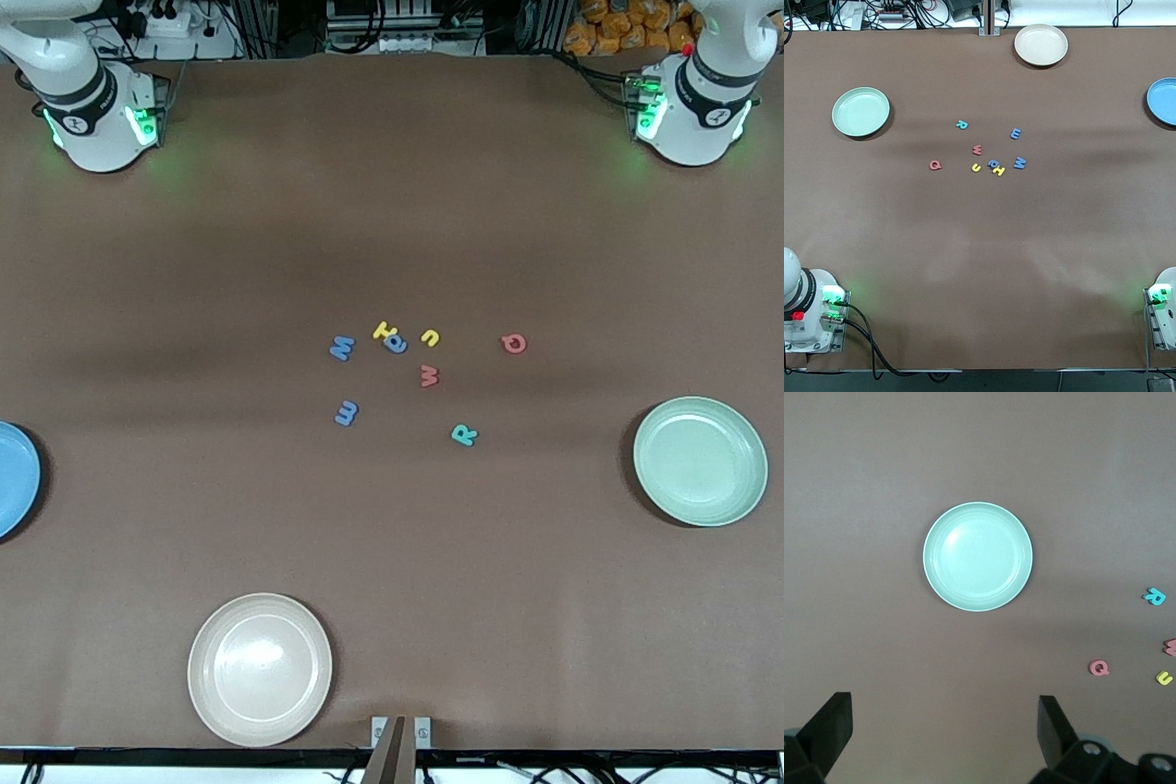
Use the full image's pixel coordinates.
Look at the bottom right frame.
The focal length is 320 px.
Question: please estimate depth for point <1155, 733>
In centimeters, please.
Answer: ~67.1 cm

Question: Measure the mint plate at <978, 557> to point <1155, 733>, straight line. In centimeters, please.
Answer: ~52.3 cm

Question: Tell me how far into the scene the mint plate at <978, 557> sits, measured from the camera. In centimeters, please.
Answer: ~59.8 cm

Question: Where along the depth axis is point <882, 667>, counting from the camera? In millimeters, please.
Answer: ~631 mm

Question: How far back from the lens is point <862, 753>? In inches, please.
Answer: ~25.9 in

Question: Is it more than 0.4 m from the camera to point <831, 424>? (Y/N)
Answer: Y

